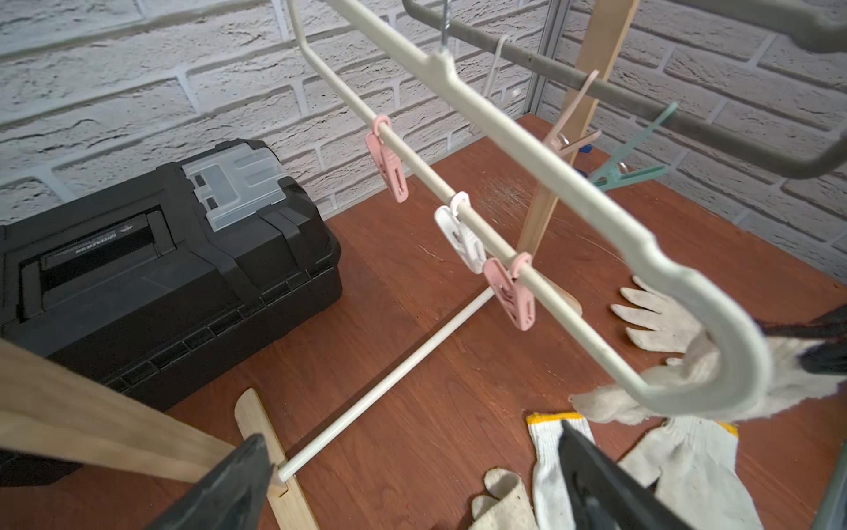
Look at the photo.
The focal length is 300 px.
need to line up on the white clip at pixel (466, 244), how much each way 2.8 centimetres to the right; 2.5 centimetres up.
Vertical offset of the pink clip at pixel (386, 159) w.r.t. gripper axis, gripper frame. 6.2 centimetres up.
Before grasping the pink clip at pixel (386, 159), does the gripper need to go left? Reply YES or NO. YES.
